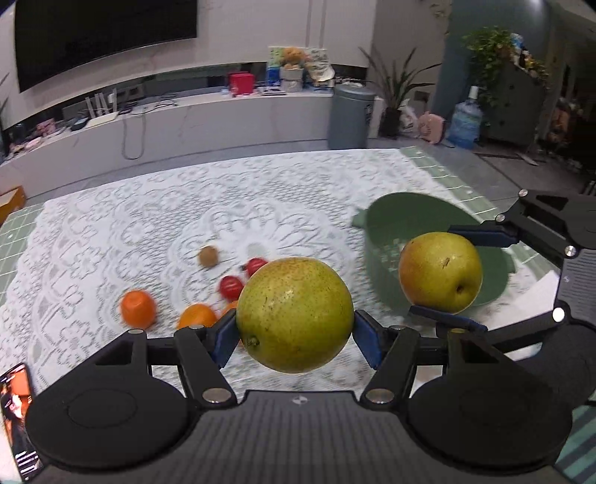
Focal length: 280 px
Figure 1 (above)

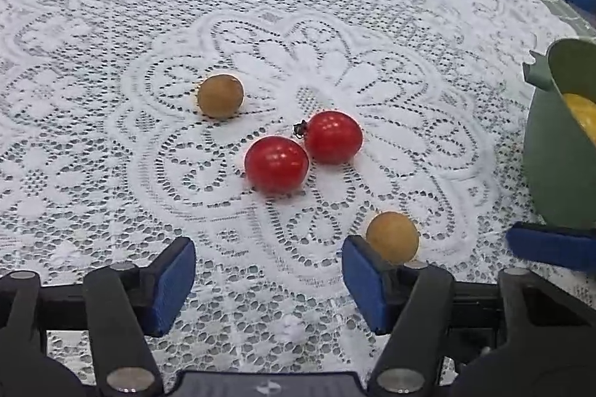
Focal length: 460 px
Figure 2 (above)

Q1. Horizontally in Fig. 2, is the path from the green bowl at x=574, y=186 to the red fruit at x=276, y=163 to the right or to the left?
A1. left

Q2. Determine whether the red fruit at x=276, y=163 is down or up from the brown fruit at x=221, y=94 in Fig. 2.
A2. down

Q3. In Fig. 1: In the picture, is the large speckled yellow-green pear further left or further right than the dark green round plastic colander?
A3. left

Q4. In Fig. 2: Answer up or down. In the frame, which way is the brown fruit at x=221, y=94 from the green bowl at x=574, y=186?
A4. up

